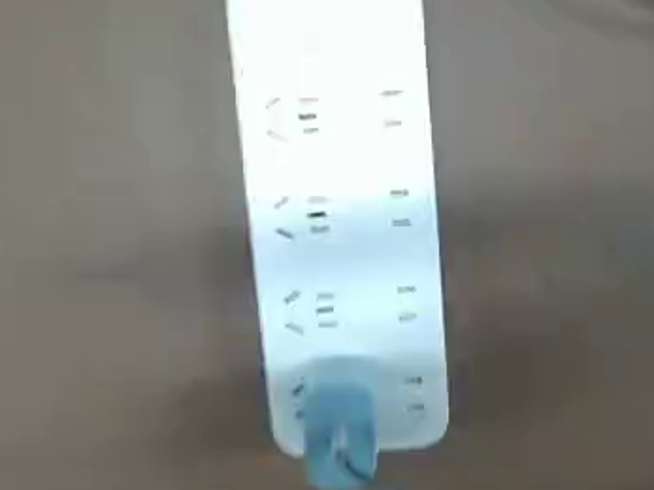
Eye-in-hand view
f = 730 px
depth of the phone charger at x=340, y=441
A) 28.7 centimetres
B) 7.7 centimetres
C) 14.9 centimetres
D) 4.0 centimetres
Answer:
A
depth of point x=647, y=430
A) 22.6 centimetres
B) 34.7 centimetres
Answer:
B
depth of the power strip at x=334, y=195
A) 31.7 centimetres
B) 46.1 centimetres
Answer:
A
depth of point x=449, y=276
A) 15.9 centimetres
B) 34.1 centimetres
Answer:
B
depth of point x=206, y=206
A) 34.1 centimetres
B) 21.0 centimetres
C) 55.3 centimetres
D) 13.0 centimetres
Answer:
A
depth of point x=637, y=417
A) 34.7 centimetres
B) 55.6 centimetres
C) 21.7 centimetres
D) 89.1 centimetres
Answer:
A
